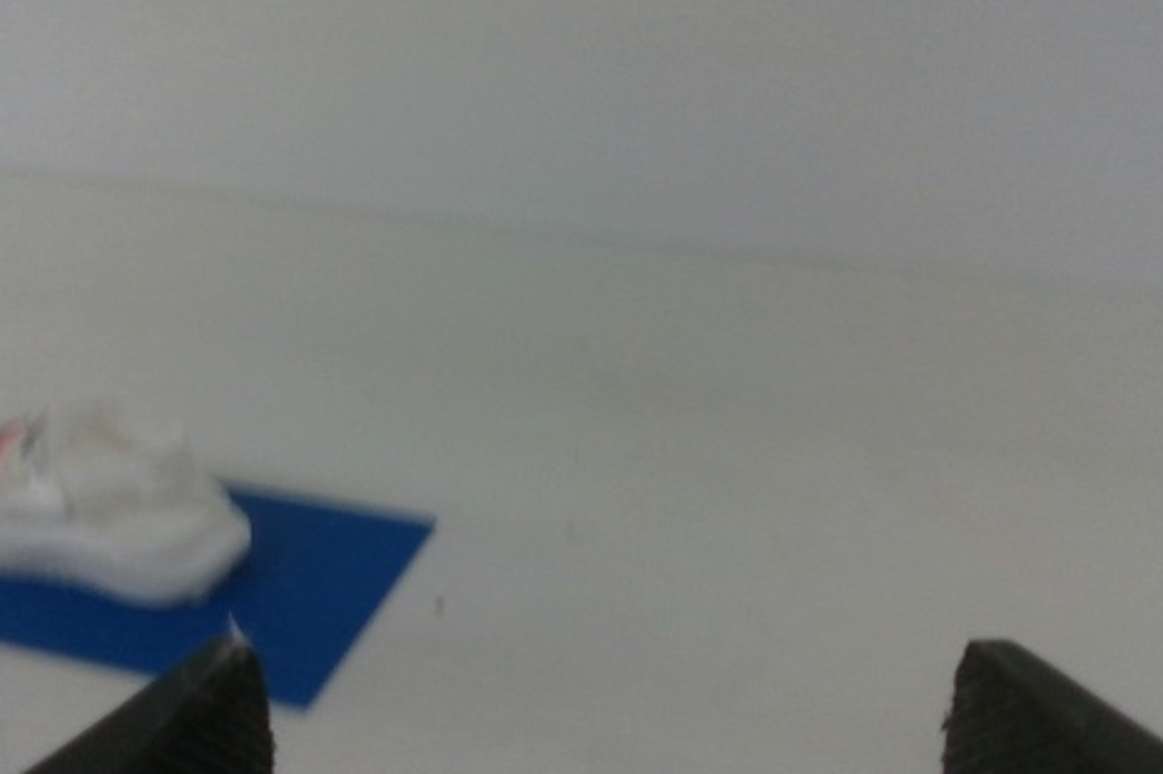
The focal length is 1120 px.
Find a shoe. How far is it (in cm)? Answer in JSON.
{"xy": [83, 498], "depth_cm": 37.1}
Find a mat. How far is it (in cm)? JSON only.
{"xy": [342, 563], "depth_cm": 39.4}
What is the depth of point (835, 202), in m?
0.622
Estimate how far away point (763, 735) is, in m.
0.327
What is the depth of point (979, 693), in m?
0.111
